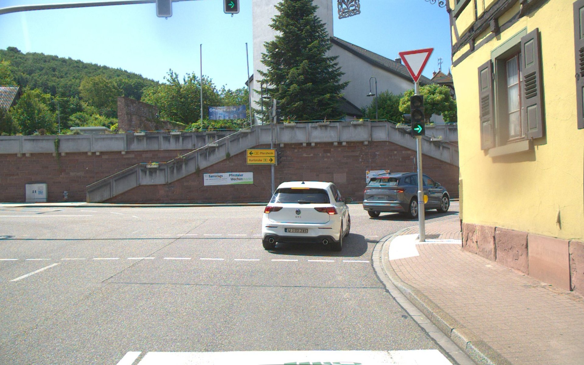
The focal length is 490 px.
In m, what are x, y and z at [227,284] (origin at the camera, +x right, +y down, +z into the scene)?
(-1.01, 1.47, 7.18)

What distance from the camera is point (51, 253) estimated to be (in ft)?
34.4

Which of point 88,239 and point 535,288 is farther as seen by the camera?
point 88,239

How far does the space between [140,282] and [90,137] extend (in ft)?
108

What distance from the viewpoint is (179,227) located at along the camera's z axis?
51.8 ft

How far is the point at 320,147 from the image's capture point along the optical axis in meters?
35.2

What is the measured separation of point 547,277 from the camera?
654 cm

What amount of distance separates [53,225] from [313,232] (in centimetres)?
1161

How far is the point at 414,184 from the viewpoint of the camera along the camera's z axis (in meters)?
17.8

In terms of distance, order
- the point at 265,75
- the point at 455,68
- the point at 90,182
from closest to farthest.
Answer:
the point at 455,68 < the point at 90,182 < the point at 265,75

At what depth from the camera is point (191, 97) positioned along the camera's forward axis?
53.8m

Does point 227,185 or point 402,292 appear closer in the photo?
point 402,292

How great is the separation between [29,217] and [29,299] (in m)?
17.4

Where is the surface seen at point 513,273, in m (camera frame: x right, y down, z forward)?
(3.12, 1.29, 7.06)

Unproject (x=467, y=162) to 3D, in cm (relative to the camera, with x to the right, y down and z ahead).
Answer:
(325, -30, 935)

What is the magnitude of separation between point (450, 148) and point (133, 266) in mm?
30235

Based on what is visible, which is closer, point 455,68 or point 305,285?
point 305,285

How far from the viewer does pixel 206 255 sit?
9888 mm

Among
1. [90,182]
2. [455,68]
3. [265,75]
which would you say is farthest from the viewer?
[265,75]

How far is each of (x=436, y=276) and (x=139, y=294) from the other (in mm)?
4325

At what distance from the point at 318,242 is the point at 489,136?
379cm

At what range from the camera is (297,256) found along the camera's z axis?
993 cm

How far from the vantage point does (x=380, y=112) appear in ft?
151
